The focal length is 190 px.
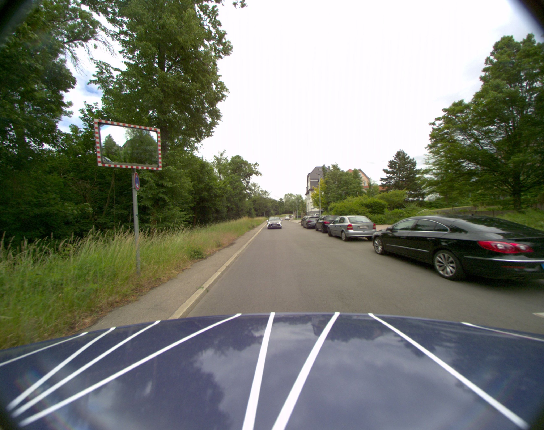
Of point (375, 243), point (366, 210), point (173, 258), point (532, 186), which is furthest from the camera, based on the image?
point (366, 210)

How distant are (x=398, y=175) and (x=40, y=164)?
156 feet

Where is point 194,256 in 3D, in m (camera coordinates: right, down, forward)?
(-2.85, 1.40, 6.88)

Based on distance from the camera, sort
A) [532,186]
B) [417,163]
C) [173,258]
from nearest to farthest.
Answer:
[173,258] → [532,186] → [417,163]

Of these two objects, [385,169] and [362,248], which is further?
[385,169]

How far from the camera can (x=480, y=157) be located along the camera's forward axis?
38.3ft

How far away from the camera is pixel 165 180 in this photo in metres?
8.31

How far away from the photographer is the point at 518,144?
11.1m

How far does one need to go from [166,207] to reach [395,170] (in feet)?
145

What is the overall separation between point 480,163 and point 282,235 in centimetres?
1379

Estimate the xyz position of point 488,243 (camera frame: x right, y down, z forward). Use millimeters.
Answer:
(3856, 477, 3412)

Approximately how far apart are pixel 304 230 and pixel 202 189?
13.6m

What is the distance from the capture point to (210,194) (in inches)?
965

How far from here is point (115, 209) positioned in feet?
48.4

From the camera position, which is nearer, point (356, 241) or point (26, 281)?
point (26, 281)

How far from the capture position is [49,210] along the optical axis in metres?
9.24

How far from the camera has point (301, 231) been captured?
19.8 m

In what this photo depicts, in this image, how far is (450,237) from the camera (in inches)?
166

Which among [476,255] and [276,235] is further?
[276,235]

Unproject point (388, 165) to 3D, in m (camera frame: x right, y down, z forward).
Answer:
(23.82, -10.58, 39.43)

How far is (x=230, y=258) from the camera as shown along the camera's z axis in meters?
7.34

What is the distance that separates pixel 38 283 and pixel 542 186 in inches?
832

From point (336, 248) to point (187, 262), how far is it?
674 centimetres
